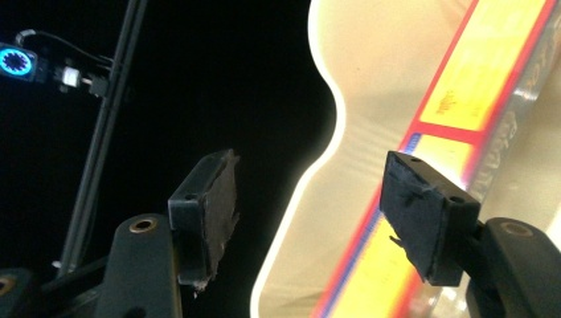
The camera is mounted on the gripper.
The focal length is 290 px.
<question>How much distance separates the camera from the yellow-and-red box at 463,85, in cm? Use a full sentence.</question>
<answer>Seen from the camera, the yellow-and-red box at 463,85 lies at a depth of 19.5cm.</answer>
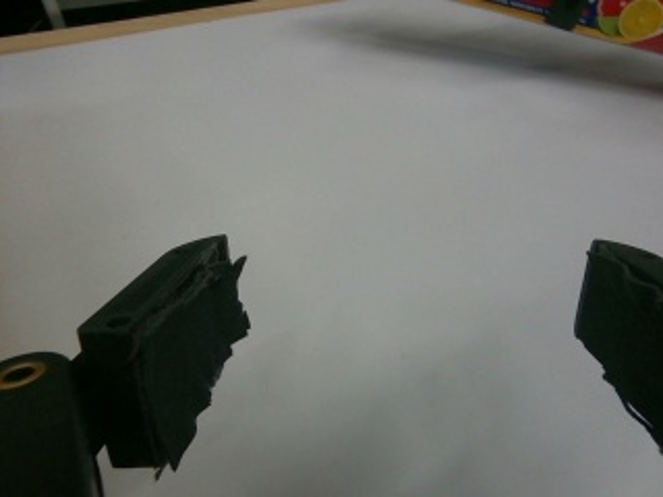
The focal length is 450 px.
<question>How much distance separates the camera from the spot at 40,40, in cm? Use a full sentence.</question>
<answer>Seen from the camera, the spot at 40,40 lies at a depth of 40.0cm.</answer>
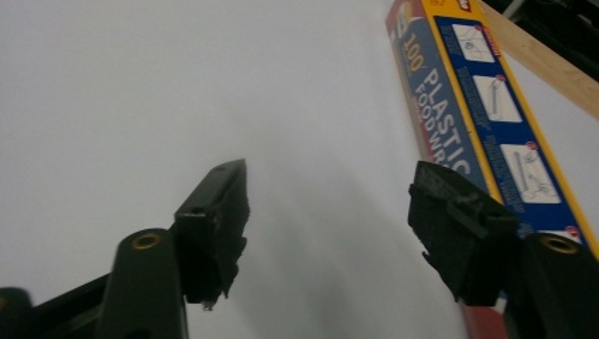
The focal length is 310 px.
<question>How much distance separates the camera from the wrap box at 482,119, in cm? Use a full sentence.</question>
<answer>Seen from the camera, the wrap box at 482,119 lies at a depth of 18.8cm.</answer>
